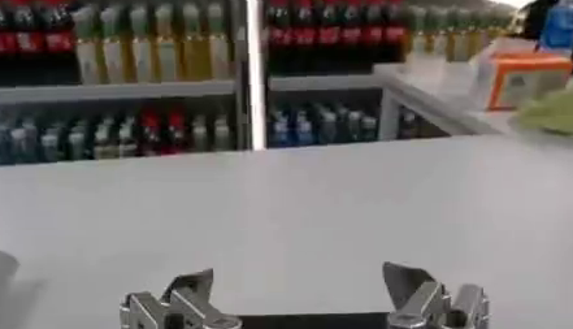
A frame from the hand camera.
pixel (267,69) depth from viewpoint (m): 1.30
camera depth of pixel (5,70) (m): 1.20
pixel (537,173) z distance from camera (m): 0.52
pixel (57,52) / pixel (267,69) distance (m): 0.58
estimated 3D distance, pixel (5,70) to pixel (355,27) (m): 1.00
estimated depth of pixel (338,137) (m): 1.41
